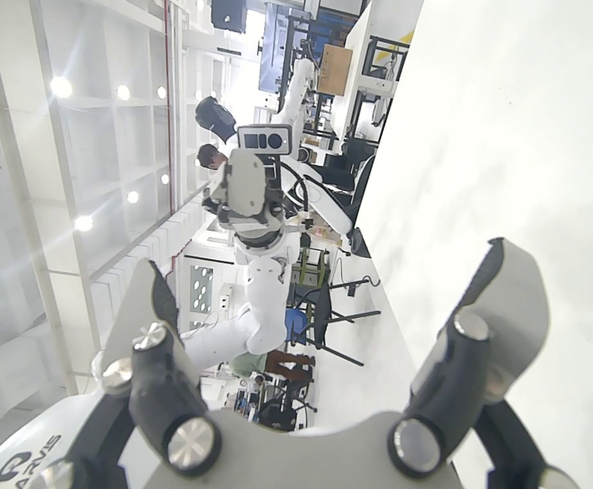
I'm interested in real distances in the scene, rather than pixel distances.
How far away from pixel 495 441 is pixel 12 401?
506.2 cm

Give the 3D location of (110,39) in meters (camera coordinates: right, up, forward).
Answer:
(-2.297, 2.585, 3.883)

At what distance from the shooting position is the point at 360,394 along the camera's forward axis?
2.038 metres

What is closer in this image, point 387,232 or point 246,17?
point 387,232

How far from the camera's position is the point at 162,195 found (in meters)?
5.192

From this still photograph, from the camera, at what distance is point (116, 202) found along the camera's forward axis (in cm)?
427.7

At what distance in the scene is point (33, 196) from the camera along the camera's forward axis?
11.031 ft

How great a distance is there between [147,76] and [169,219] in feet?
7.029

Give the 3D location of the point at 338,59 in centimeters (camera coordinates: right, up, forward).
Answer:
(23.9, 101.2, 153.7)

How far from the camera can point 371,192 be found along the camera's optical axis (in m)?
0.614

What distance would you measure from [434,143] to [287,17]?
4.545m

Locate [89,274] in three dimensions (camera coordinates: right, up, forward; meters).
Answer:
(-2.611, -0.384, 4.036)

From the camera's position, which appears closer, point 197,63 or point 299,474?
point 299,474

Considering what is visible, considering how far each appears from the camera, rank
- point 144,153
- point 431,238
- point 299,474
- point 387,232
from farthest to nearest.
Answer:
point 144,153 > point 387,232 > point 431,238 > point 299,474

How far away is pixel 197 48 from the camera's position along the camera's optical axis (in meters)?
4.727

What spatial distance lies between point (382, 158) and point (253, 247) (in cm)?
33.9

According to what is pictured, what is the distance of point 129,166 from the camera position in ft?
14.435

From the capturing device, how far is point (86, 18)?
3574 millimetres

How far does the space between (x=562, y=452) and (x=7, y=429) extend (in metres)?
5.253

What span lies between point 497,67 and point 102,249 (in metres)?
4.799

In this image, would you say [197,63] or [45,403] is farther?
[197,63]

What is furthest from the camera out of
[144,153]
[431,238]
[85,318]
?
[144,153]

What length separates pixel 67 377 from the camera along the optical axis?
386.5cm
